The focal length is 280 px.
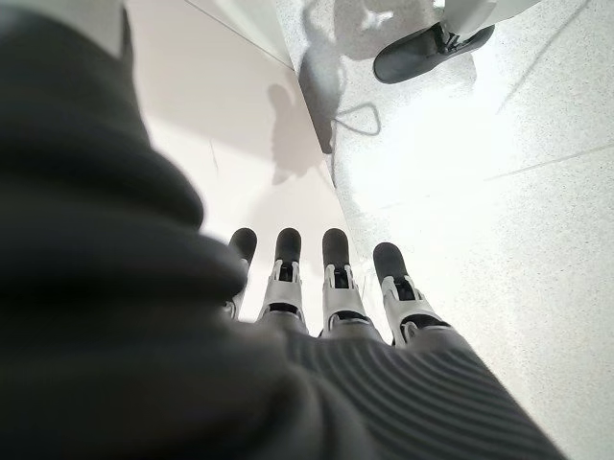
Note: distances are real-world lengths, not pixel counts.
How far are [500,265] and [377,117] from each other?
0.37 metres

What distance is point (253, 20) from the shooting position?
364mm

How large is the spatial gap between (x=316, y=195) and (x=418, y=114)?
0.863 ft

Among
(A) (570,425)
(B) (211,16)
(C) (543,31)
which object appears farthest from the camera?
(A) (570,425)

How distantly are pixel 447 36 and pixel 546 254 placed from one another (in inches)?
16.30

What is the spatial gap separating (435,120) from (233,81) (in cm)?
39.8

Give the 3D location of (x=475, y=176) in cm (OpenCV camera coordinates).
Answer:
(34.9, -10.0, 51.6)

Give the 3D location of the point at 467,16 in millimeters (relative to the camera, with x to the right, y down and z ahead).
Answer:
(212, -247, 322)

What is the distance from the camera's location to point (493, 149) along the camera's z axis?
49.7cm

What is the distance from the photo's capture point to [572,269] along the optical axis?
0.50 m

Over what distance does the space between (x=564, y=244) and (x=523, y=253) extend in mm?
64

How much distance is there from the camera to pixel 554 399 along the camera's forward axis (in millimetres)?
563

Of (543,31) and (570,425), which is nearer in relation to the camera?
(543,31)

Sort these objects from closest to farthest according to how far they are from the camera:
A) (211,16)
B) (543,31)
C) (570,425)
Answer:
(211,16) < (543,31) < (570,425)

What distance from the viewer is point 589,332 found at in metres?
0.52

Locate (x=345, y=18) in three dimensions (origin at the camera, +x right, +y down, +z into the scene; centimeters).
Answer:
(11.4, -38.6, 51.4)

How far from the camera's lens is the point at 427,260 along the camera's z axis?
1.894ft

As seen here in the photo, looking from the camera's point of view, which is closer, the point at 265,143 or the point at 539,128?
the point at 265,143

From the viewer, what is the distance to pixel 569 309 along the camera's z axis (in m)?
0.52

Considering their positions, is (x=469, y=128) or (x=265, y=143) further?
(x=469, y=128)

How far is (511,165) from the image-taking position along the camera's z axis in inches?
19.46

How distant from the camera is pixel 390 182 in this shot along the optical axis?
1.842 feet

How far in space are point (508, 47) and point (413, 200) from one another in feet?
0.93
